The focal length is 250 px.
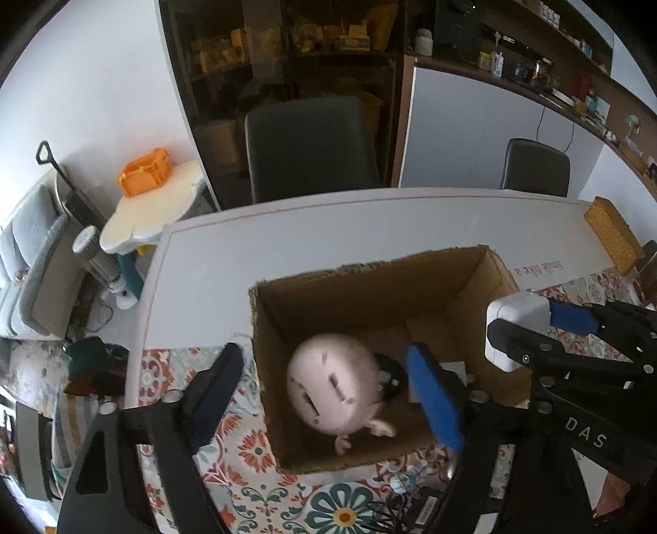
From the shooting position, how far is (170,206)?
93.2cm

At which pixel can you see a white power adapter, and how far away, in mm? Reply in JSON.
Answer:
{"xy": [524, 310], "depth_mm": 115}

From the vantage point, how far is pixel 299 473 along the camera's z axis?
120 millimetres

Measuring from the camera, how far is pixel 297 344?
311 millimetres

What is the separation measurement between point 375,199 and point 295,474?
0.48 m

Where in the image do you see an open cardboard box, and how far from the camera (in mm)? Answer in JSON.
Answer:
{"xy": [329, 296], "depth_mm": 231}

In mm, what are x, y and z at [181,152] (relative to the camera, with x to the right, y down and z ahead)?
(-807, -709, 1111)

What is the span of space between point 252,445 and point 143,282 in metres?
1.33

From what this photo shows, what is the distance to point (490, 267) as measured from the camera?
0.22m

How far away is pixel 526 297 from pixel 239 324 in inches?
13.46

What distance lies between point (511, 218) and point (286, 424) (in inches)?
23.55

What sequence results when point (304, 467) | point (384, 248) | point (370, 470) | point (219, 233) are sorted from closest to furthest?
point (304, 467), point (370, 470), point (384, 248), point (219, 233)

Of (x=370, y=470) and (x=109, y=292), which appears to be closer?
(x=370, y=470)

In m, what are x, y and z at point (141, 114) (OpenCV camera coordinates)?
(-0.984, -0.877, 0.849)

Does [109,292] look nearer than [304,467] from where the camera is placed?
No

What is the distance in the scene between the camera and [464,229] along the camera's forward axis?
1.436 feet

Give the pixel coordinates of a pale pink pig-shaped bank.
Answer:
(333, 382)

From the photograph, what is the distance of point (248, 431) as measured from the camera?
0.860ft

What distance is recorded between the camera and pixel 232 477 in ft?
0.74

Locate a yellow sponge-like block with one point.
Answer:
[612, 234]

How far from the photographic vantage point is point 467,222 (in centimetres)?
44.9
